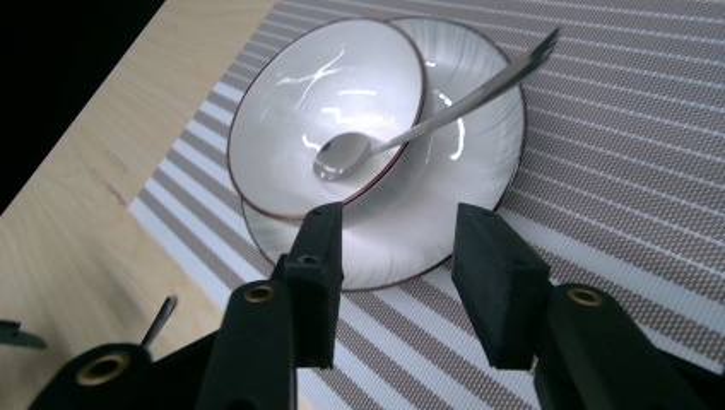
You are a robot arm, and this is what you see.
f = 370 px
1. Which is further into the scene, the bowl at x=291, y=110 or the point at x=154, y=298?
The point at x=154, y=298.
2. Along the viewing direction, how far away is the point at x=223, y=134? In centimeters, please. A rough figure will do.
Approximately 33 centimeters.
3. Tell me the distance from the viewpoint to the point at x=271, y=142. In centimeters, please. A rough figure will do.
Approximately 22 centimeters.
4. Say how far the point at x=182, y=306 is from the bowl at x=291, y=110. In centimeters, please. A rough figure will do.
Approximately 17 centimeters.
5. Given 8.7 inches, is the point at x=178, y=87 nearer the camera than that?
Nope.
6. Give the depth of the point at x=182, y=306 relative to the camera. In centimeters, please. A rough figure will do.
Approximately 28 centimeters.
